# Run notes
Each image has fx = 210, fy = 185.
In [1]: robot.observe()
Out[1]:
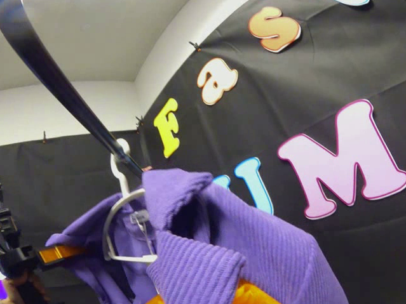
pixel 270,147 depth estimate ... 0.640 m.
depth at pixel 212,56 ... 0.859 m.
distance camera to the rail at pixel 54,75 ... 0.105 m.
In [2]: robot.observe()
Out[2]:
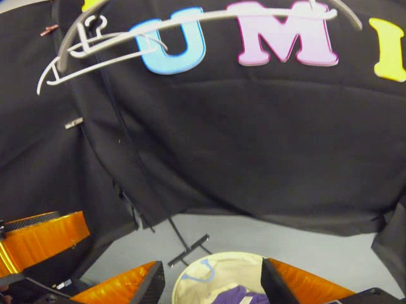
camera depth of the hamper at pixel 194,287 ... 0.533 m.
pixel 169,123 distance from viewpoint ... 0.867 m.
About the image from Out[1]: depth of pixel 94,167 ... 1.260 m.
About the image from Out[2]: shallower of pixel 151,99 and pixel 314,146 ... Pixel 314,146.
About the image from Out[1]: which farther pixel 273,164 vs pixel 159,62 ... Pixel 159,62.
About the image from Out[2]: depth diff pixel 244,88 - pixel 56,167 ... -0.203 m.
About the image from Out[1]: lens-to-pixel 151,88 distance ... 2.030 m.
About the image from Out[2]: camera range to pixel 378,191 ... 0.672 m.
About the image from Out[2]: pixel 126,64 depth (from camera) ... 0.748 m.
